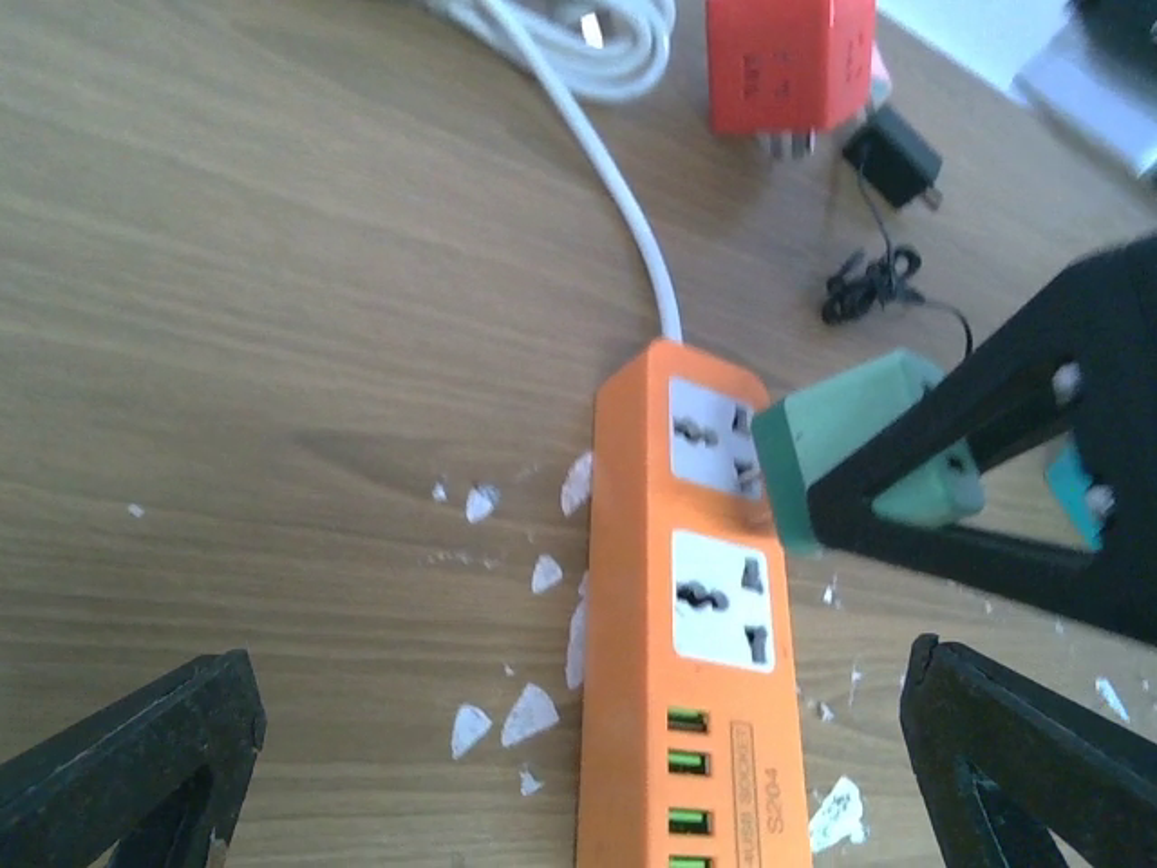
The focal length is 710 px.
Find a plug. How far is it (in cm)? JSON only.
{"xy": [789, 62], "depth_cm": 30.3}
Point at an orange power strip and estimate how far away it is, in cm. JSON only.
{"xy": [693, 751], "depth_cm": 16.8}
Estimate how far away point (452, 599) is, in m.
0.19
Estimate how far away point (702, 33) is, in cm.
38.0
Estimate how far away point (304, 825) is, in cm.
15.1
